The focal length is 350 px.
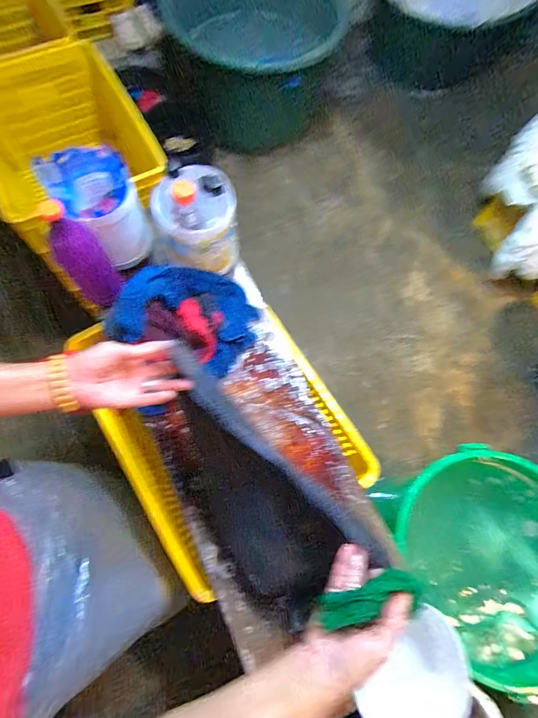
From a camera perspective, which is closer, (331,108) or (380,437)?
(380,437)

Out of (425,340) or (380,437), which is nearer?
(380,437)

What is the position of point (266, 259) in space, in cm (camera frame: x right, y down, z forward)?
(-1.3, -43.1, 155.1)

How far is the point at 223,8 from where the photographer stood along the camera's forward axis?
1566 mm

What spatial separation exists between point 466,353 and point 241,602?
52.13 inches

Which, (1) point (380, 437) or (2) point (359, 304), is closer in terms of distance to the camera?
(1) point (380, 437)

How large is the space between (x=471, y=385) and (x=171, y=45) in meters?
1.940

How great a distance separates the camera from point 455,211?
1911 mm

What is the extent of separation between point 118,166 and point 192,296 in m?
0.254

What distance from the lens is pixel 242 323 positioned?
75.0cm

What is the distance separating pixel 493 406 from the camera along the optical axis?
140.2 centimetres

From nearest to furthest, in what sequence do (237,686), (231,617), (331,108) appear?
1. (237,686)
2. (231,617)
3. (331,108)

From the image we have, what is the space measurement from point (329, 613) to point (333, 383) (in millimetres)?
1083

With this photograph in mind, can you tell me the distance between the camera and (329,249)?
1628 mm

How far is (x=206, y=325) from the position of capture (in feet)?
2.349

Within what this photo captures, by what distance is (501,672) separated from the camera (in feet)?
2.342

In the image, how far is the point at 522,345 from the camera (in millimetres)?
1565

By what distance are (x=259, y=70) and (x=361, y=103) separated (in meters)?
0.831

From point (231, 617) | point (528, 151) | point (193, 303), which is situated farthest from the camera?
point (528, 151)

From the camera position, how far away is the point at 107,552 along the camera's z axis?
62.3cm

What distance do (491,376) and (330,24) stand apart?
1.614m

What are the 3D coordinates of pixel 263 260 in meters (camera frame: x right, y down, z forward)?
(-0.024, -0.426, 1.551)

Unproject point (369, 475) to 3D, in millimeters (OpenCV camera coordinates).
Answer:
(197, 230, 688)
